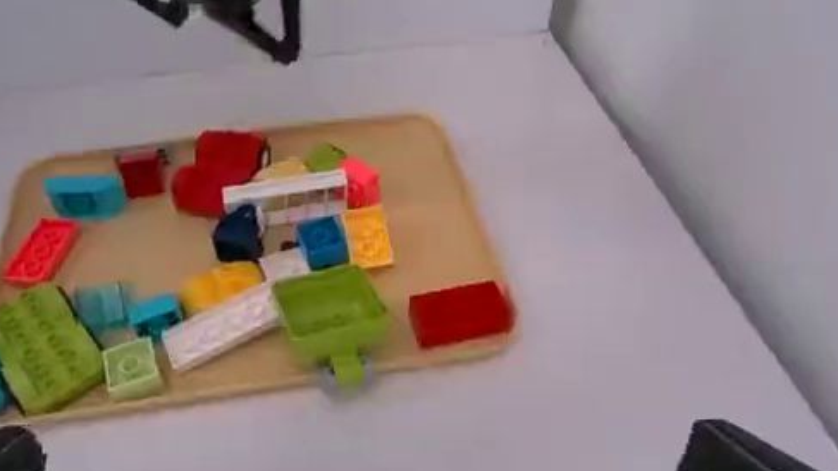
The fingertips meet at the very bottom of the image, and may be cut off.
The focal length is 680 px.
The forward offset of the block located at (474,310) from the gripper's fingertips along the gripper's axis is 12.5in.
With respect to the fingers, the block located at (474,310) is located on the right.
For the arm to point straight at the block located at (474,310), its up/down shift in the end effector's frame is 7.4in down.
